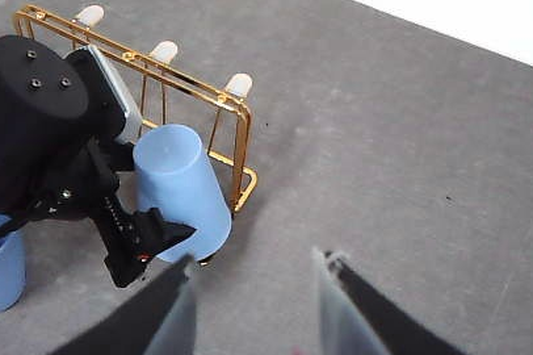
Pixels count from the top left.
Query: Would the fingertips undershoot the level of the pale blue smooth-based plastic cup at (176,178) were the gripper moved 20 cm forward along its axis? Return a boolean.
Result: True
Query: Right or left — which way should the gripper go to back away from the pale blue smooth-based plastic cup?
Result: Right
